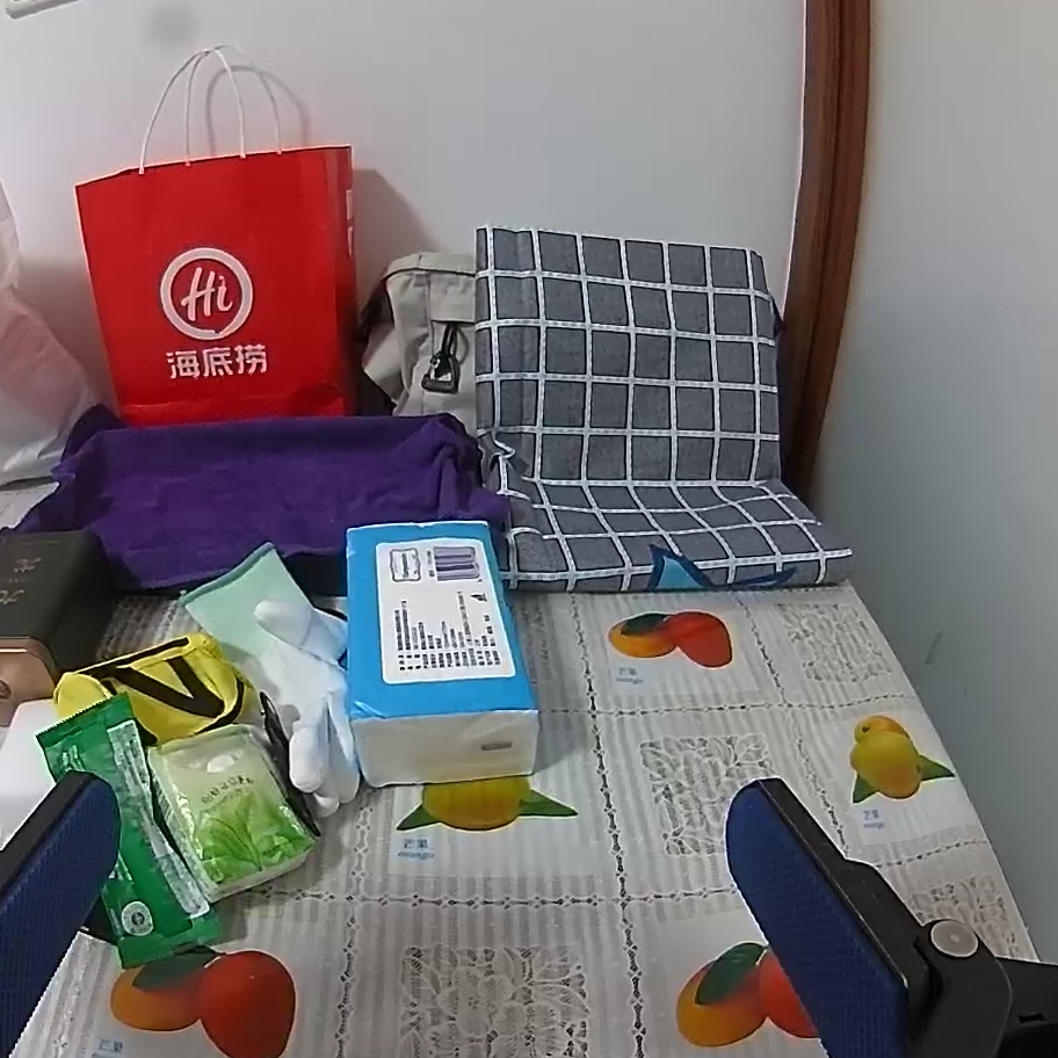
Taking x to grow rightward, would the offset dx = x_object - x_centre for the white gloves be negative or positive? Negative
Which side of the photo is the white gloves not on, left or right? Right
